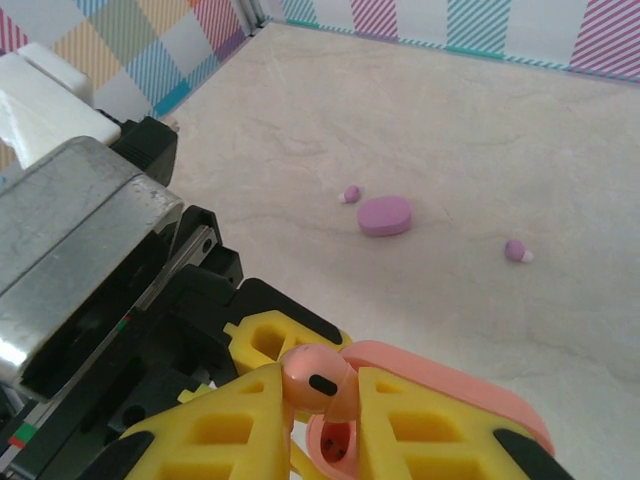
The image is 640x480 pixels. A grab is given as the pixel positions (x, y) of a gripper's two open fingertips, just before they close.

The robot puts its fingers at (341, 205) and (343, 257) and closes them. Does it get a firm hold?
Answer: No

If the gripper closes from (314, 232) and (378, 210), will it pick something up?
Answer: No

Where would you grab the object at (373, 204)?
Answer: [[352, 233], [419, 211]]

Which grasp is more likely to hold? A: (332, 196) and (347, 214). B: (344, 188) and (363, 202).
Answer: B

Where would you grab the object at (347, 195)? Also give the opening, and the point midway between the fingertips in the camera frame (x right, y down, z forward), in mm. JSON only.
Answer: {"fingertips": [[342, 190], [358, 206]], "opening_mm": 35, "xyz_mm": [43, -53, 483]}

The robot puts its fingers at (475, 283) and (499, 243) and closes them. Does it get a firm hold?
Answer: No

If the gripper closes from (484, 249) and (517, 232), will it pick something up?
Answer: No

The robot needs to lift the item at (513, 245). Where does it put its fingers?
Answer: [[500, 265], [531, 245]]

